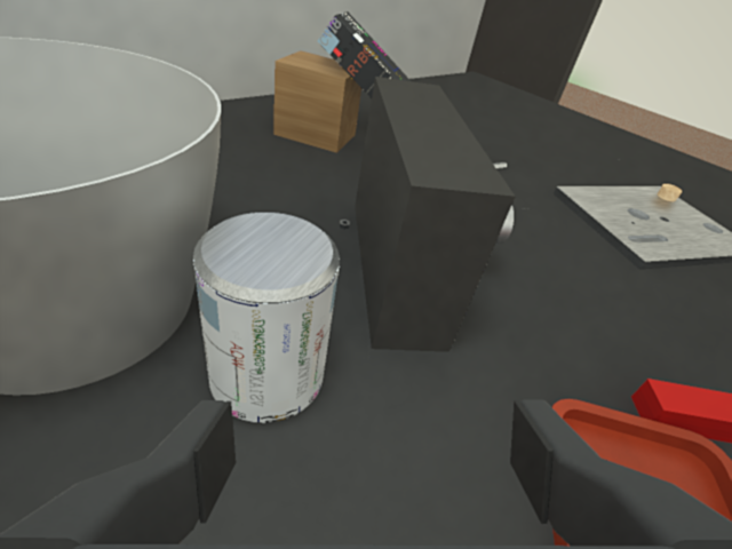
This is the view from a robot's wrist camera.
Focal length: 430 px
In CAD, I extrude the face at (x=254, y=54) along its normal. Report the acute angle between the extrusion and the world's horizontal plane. Approx. 0 deg
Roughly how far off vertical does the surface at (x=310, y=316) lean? Approx. 0 deg
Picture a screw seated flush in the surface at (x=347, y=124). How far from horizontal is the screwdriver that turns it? Approx. 0 deg
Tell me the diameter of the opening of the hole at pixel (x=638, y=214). Approx. 28mm
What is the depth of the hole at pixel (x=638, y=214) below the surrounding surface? Approx. 5mm
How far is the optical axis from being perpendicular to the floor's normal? Approx. 39 deg
